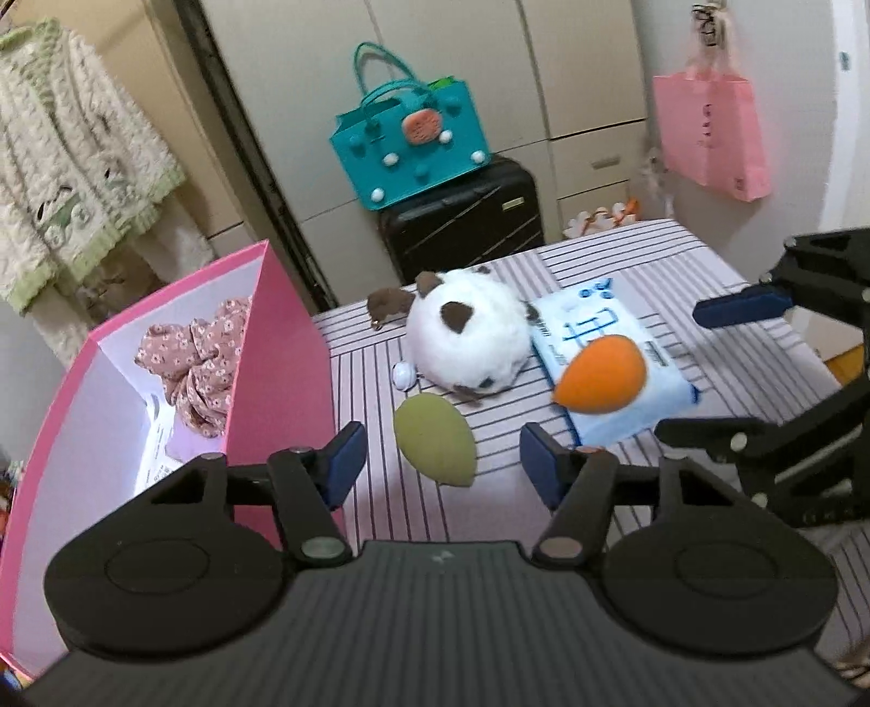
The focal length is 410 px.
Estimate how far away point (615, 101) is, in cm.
92.4
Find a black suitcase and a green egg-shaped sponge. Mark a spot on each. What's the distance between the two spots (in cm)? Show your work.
Black suitcase: at (468, 218), depth ≈ 82.9 cm
Green egg-shaped sponge: at (434, 446), depth ≈ 20.8 cm
Gap across the image ≈ 31.1 cm
Depth gap = 82.9 − 20.8 = 62.1 cm
Total distance = √(gap across the image² + depth gap²) = √(31.1² + 62.1²) = 69.5 cm
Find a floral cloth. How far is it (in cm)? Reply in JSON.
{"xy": [202, 348], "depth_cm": 21.6}
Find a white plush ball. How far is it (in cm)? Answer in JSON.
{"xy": [468, 340], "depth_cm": 22.1}
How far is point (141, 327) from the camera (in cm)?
27.1
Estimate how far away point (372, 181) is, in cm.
78.4
